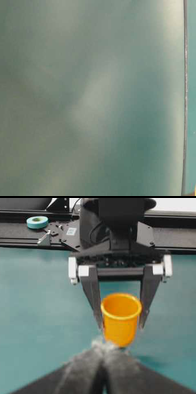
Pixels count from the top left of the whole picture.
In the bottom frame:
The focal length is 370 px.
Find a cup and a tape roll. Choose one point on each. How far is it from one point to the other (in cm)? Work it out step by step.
Cup: at (121, 318), depth ≈ 47.1 cm
Tape roll: at (37, 222), depth ≈ 90.2 cm
Difference in the image plane ≈ 32.2 cm
Depth difference = 90.2 - 47.1 = 43.1 cm
Distance = sqrt(difference in the image plane^2 + depth difference^2) = sqrt(32.2^2 + 43.1^2) = 53.8 cm
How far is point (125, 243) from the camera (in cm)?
47.4
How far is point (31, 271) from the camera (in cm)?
74.2
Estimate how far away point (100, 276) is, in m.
0.483
